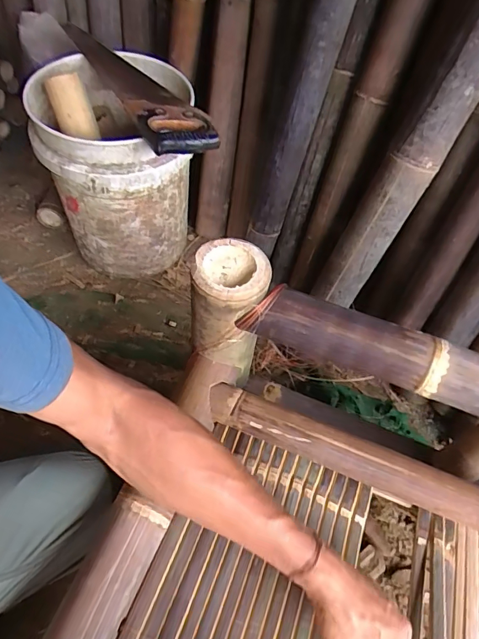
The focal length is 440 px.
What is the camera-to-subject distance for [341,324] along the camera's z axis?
44.6 cm

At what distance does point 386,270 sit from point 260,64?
455mm

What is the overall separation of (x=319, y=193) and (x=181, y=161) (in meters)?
0.259

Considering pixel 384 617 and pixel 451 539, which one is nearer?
pixel 384 617

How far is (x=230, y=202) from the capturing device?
1026mm

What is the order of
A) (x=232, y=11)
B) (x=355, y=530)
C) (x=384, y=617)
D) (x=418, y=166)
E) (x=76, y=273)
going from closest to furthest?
(x=384, y=617), (x=355, y=530), (x=418, y=166), (x=232, y=11), (x=76, y=273)

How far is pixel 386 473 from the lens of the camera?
1.647ft

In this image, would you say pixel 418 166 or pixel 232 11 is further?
pixel 232 11

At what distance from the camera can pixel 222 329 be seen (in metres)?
0.476

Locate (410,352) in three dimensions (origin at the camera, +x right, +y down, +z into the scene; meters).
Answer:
(0.168, 0.032, 0.434)

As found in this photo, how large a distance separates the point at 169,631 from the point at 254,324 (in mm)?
300

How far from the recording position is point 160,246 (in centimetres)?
96.1

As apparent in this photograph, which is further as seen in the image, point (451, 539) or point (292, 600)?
point (451, 539)

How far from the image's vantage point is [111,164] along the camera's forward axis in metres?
0.747

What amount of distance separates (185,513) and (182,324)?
0.593 metres

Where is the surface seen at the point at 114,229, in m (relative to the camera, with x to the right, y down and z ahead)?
(-0.247, -0.178, 0.870)

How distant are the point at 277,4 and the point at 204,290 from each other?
0.579 meters

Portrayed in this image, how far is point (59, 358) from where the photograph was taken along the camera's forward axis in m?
0.319

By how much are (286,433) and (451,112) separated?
0.479 meters

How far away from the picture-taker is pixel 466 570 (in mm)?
465

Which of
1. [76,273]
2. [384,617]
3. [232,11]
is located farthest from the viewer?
[76,273]

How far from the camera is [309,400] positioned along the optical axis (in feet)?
2.134

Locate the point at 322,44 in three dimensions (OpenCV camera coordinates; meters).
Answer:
(0.123, -0.408, 0.654)
